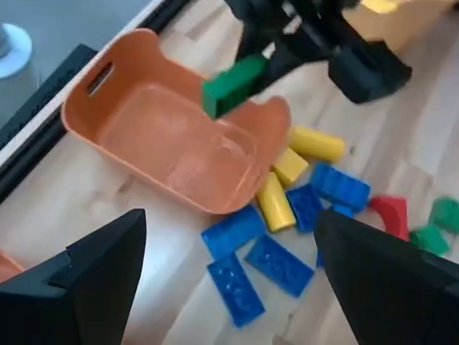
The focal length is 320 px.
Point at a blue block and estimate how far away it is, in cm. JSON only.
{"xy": [241, 299], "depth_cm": 31.5}
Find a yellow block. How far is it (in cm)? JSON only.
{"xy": [270, 196], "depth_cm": 34.6}
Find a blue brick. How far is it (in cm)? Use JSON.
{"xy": [241, 227], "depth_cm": 33.9}
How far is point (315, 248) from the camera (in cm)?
35.6
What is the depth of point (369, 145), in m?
0.41
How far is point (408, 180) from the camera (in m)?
0.39
